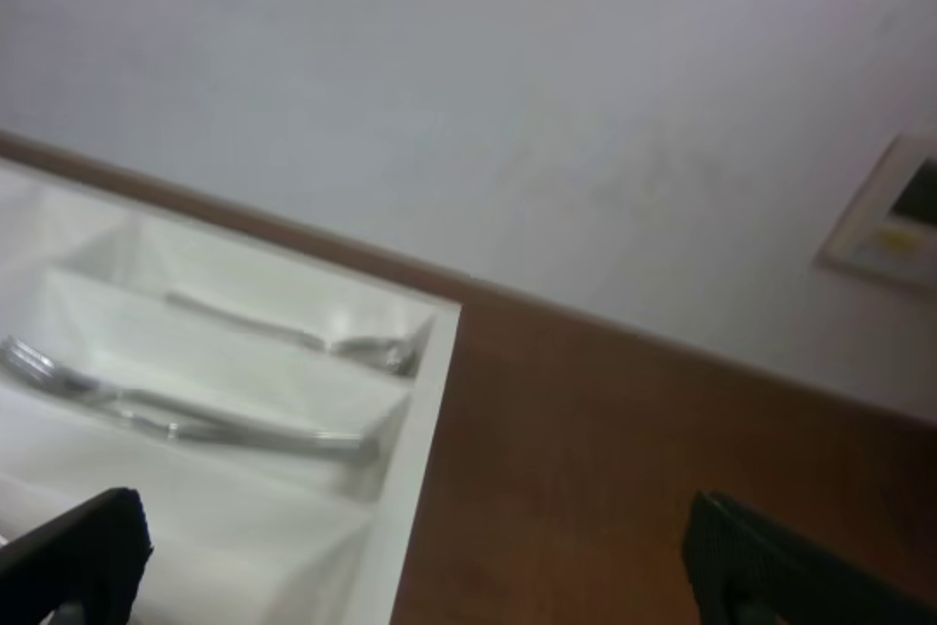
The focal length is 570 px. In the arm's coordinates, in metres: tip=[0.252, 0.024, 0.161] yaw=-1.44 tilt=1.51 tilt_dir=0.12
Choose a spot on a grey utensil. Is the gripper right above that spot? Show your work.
Grey utensil: at (228, 427)
Spot straight below the gripper: below the image
Offset right in the image ≈ -0.068 m
Offset up in the image ≈ 0.193 m
Image right, in the arm's axes = (cos(yaw), sin(yaw)) = (cos(-1.44), sin(-1.44)) = (0.130, -0.991)
Image up, in the arm's axes = (-sin(yaw), cos(yaw)) = (0.991, 0.130)
Move = offset right · image right + offset up · image up = -0.068 · (0.130, -0.991) + 0.193 · (0.991, 0.130) = (0.182, 0.092) m
New position = tip + move = (0.252, 0.024) + (0.182, 0.092) = (0.434, 0.116) m
Length of the move = √(0.182² + 0.092²) = 0.204 m
Lined up (within 0.02 m)? 0.204 ≥ 0.02, so no
